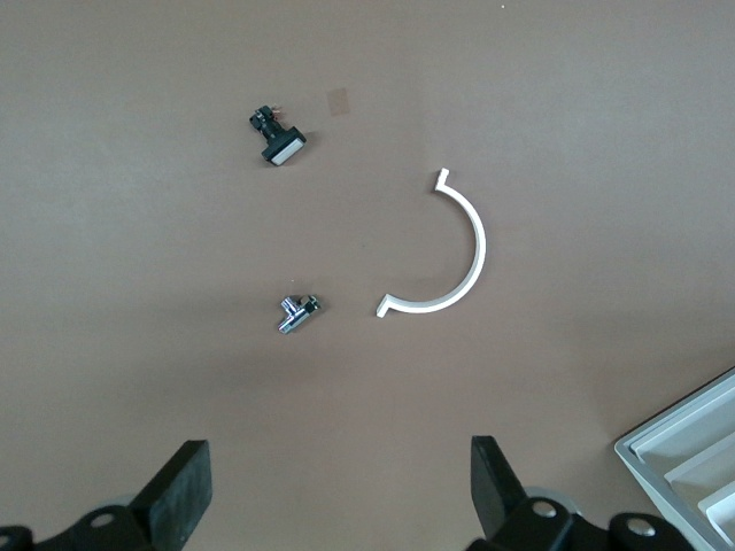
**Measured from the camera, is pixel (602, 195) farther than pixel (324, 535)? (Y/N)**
N

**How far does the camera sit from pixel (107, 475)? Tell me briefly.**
Maybe 0.626 m.

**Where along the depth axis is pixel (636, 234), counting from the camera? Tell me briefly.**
About 0.543 m from the camera.

